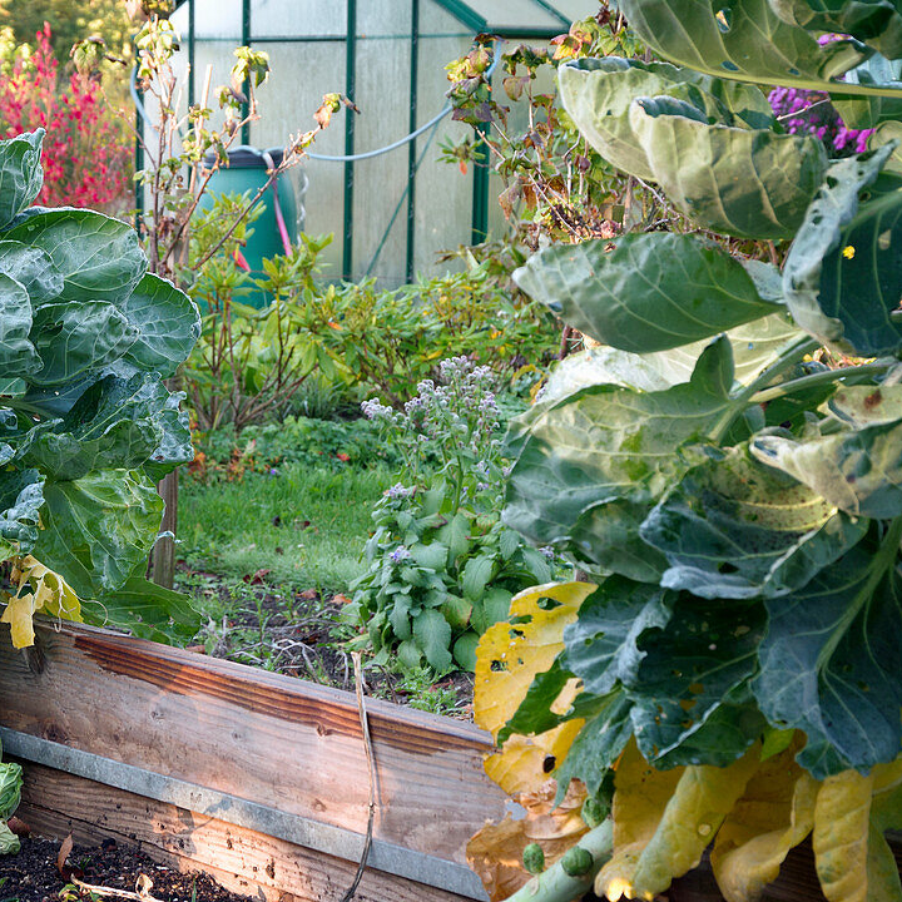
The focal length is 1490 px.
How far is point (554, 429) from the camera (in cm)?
153.2
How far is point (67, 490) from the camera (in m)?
1.975
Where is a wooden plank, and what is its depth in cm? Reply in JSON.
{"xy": [243, 732], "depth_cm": 195.1}
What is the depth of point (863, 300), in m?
1.437
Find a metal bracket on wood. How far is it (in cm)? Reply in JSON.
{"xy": [244, 816], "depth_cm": 193.9}
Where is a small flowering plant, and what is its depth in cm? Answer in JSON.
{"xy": [441, 529], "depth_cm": 297.2}
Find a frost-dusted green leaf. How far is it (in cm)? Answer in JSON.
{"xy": [645, 288], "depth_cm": 147.8}
